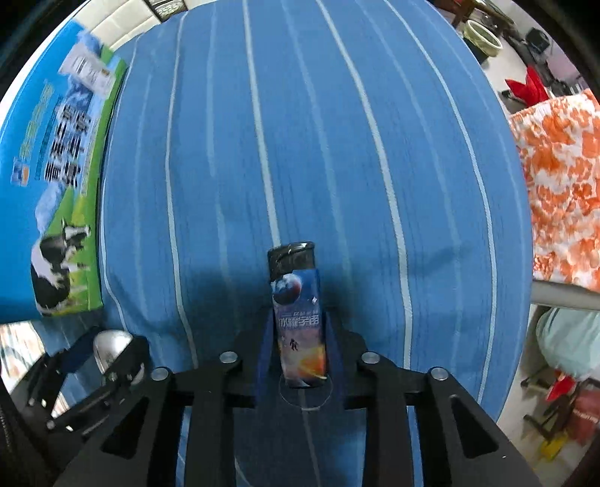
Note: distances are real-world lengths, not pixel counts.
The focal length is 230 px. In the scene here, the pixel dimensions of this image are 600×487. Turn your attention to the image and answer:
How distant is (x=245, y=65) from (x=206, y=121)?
0.173 feet

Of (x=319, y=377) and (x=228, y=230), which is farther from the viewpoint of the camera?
(x=228, y=230)

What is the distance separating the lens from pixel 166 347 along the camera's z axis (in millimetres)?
132

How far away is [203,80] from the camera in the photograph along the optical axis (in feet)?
0.404

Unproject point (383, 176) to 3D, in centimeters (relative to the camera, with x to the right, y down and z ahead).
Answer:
(4.7, -4.4, 11.6)

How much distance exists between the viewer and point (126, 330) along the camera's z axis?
135mm

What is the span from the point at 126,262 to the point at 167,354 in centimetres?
7.1

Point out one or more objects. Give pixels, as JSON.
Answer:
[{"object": "orange-and-white floral fabric", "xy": [563, 187]}, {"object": "thin wire ring", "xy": [306, 393]}, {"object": "cow", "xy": [55, 265]}]

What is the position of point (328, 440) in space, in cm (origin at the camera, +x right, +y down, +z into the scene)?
(2.2, 13.0, 12.4)

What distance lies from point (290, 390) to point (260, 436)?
0.053m

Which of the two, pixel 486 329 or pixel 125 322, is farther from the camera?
pixel 125 322

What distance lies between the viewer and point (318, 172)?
119 mm

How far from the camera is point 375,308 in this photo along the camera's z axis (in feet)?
0.391

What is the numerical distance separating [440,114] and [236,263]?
0.530ft

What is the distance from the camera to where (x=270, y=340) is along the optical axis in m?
0.098

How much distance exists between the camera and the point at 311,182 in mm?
120

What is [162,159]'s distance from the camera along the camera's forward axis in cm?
12.8
